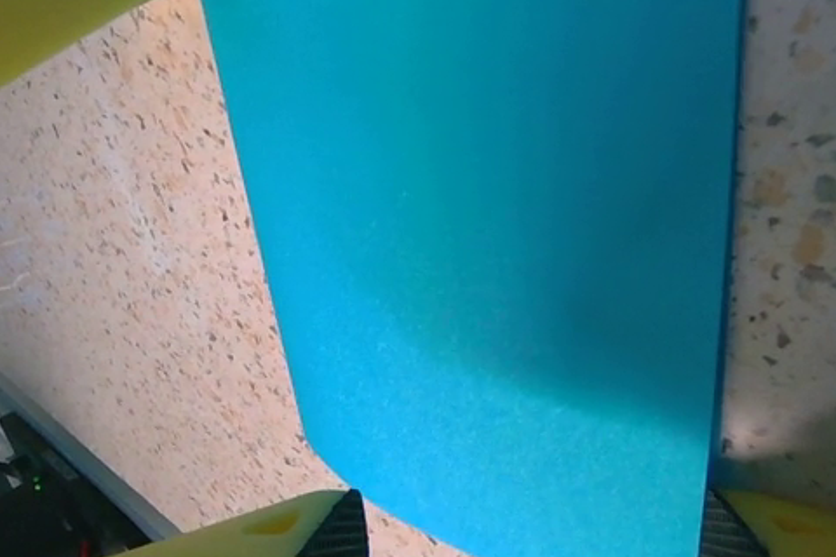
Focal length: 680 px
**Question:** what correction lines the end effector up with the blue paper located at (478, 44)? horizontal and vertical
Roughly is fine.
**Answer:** Left by 1 cm and up by 6 cm

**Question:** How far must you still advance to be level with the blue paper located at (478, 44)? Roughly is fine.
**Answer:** 2 cm

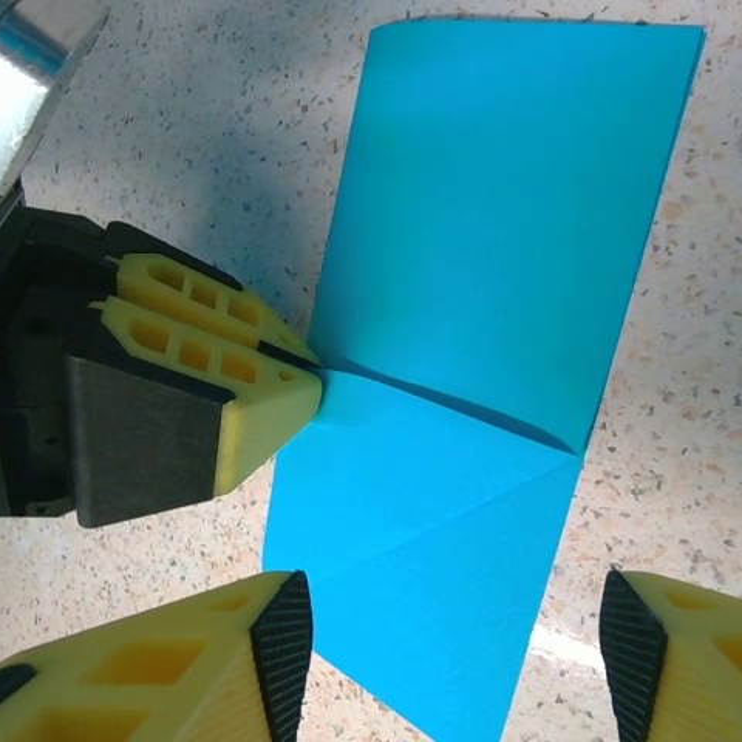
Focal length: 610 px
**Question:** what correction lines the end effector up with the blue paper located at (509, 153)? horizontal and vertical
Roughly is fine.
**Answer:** Right by 1 cm and up by 5 cm

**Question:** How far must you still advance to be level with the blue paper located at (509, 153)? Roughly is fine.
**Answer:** 10 cm

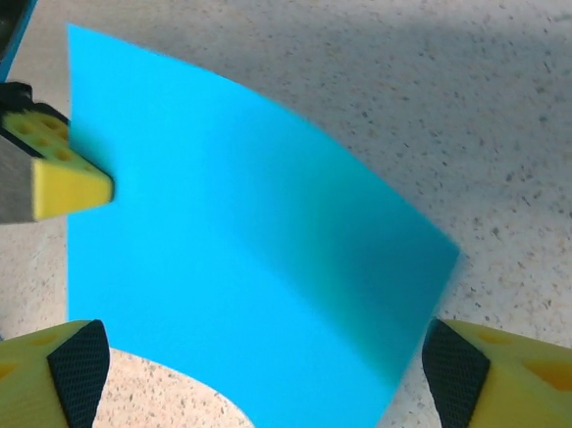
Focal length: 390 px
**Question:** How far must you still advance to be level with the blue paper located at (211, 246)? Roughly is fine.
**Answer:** 9 cm

